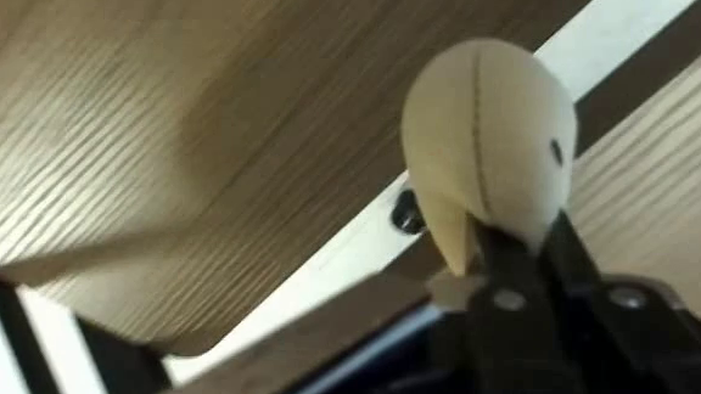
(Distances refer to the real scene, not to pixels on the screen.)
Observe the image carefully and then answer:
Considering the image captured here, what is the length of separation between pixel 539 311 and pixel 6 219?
294mm

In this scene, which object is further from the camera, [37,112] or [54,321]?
[54,321]

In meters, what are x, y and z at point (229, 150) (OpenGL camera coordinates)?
(-0.047, 0.019, -0.350)

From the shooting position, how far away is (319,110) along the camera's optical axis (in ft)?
1.115

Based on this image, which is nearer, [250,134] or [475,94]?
[475,94]

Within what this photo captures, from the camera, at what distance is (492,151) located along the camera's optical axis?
161 millimetres

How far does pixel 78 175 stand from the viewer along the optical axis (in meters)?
0.354

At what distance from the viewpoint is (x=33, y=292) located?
15.59 inches

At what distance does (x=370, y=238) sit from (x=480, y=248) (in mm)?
238

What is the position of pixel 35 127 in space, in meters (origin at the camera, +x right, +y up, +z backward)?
(-0.118, 0.027, -0.339)

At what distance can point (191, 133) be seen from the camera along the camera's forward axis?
0.344m

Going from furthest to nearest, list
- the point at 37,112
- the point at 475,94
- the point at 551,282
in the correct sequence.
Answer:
the point at 37,112, the point at 475,94, the point at 551,282

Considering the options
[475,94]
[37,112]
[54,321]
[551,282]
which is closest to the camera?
[551,282]

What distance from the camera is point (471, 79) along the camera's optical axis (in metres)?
0.170

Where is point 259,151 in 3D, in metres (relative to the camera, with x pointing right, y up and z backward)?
(-0.035, 0.018, -0.351)

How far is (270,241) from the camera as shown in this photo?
38.2 centimetres

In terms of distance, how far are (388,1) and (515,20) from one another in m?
0.047

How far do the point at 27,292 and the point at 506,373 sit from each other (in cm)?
33.5

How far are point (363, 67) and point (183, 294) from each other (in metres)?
0.140

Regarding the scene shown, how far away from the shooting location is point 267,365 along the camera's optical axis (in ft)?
0.365

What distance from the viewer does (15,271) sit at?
387 millimetres

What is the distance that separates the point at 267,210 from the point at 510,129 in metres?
0.217
